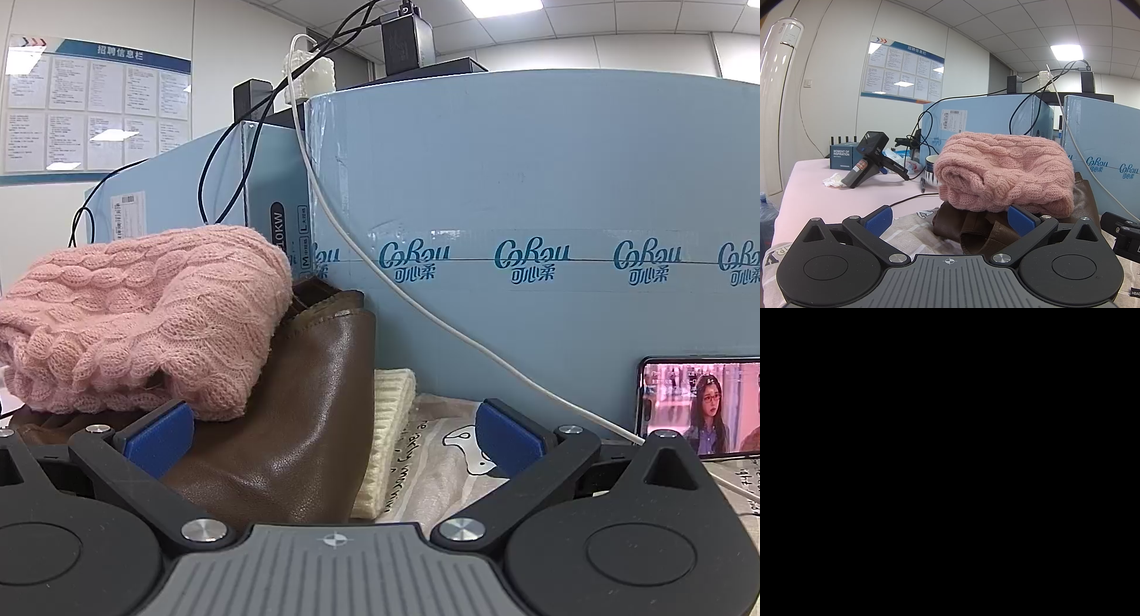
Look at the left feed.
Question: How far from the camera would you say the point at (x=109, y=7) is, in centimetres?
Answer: 163.8 cm

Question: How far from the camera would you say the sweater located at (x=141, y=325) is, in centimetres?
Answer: 21.1 cm

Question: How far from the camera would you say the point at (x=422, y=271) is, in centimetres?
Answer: 31.6 cm

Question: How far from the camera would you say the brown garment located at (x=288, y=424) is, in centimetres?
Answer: 21.7 cm

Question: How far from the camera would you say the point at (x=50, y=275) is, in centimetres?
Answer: 25.0 cm

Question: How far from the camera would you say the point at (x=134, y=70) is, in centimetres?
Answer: 188.5 cm

